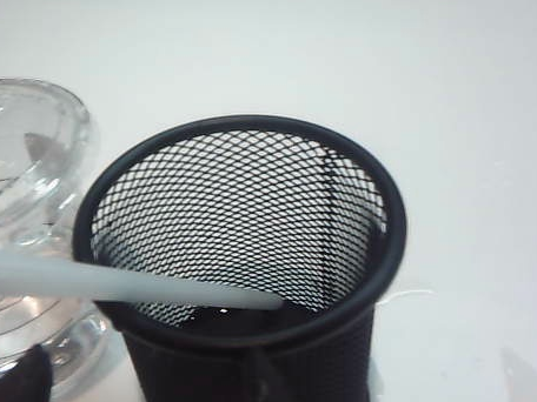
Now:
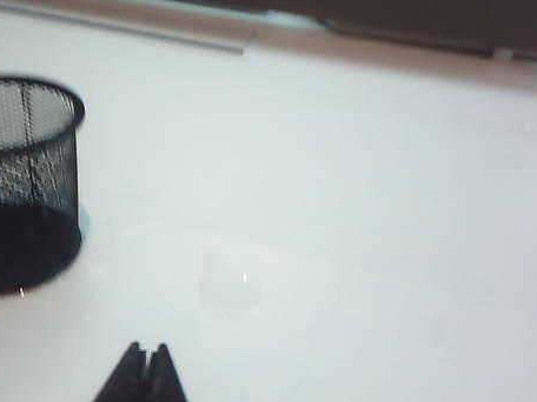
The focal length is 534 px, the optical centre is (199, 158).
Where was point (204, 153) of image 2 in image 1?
[443, 150]
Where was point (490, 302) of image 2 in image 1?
out of view
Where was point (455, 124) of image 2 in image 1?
out of view
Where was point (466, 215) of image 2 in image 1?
out of view
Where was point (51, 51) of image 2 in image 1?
[203, 18]
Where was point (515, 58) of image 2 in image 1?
out of view
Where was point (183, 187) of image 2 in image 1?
[427, 213]
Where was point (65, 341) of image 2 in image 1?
out of view
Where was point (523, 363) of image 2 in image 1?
out of view
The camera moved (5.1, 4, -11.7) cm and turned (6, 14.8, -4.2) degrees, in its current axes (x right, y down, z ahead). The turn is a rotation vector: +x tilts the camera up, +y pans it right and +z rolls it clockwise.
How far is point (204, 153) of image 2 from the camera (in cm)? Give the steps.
In image 1: (443, 150)
Lens distortion: small
Without the rotation = (443, 150) rotated by (-6, -14.8, 4.2) degrees = (290, 217)
Disparity in x = 290 - 204 = 86 px
Pixels from centre = 290 - 199 = 91 px
Depth = (focal length * move right - pixels from centre * move ahead) / disparity = (534 * 5.1 - 91 * (-11.7)) / 86 = (2723.4 - (-1064.7)) / 86 = 3788.1 / 86 = 44.0 cm
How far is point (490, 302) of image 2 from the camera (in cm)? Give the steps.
In image 1: out of view, so can't triangulate
Depth ≈ 32.4 cm
